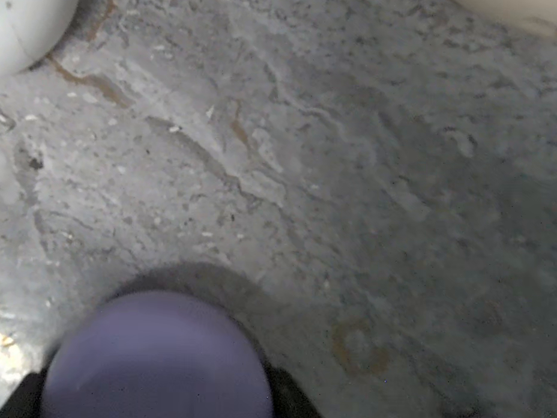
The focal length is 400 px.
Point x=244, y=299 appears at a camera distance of 0.10 metres.
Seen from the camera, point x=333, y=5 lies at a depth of 0.11 metres.
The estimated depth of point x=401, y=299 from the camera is 0.11 metres.
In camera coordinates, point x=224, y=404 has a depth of 0.08 metres.
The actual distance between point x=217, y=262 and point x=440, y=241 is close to 0.06 metres.
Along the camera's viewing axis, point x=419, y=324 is 0.12 metres out.
